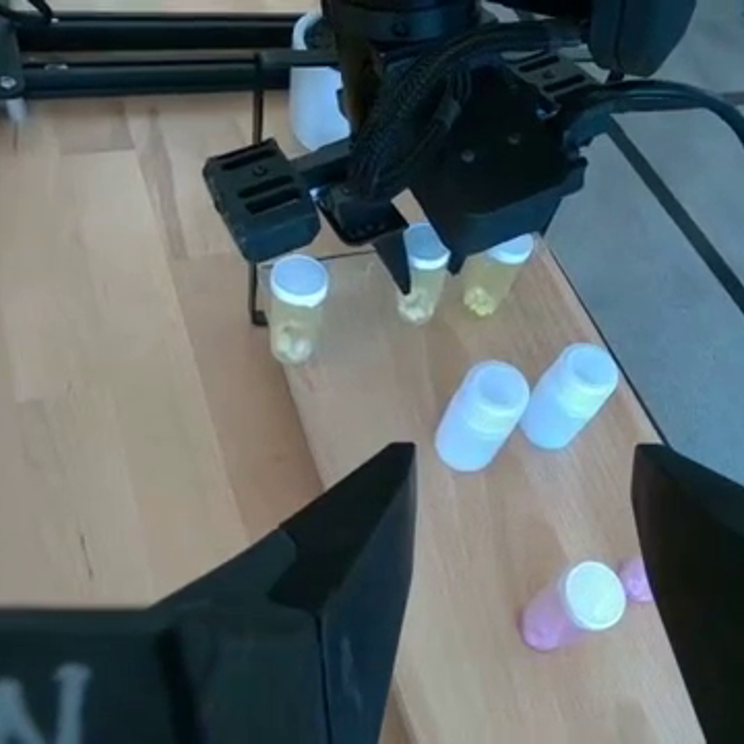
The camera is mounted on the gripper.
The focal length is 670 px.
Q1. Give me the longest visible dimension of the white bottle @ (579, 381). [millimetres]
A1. 64 mm, roughly.

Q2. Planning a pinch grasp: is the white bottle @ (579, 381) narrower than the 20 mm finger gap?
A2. no

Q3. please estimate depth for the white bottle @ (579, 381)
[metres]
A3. Approximately 0.332 m.

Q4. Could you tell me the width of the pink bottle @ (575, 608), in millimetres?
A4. I'd estimate 23 mm.

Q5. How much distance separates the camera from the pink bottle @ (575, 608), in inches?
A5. That's 10.5 in.

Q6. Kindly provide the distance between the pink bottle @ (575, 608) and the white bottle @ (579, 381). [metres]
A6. approx 0.111 m

